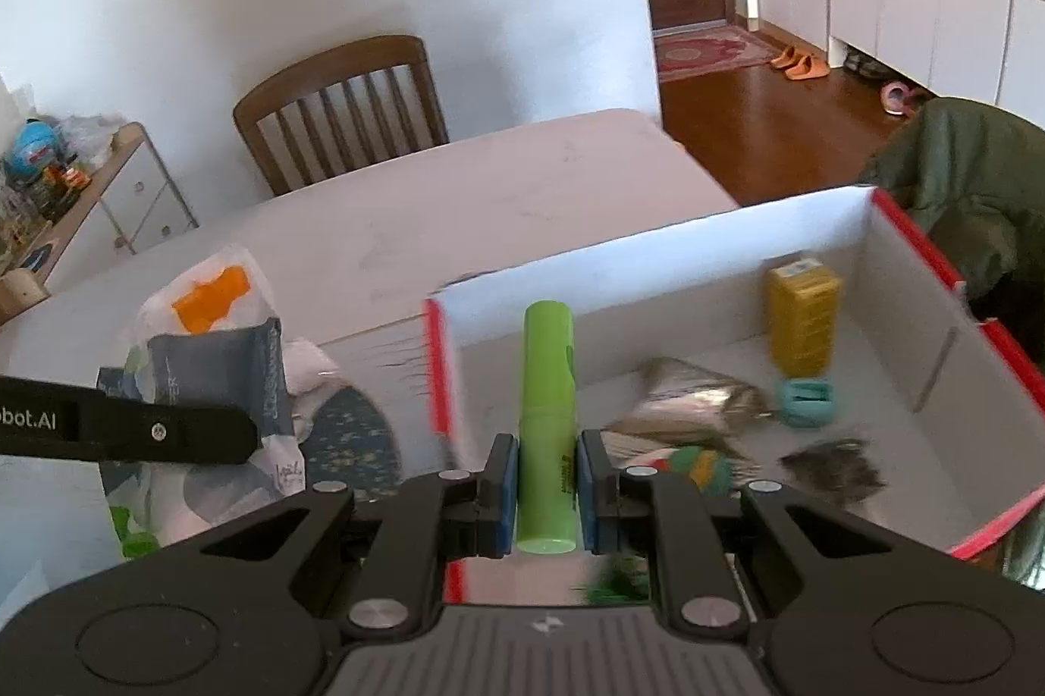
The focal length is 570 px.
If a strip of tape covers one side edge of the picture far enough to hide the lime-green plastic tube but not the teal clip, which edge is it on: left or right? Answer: left
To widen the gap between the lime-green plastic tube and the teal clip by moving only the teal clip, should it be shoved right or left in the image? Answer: right
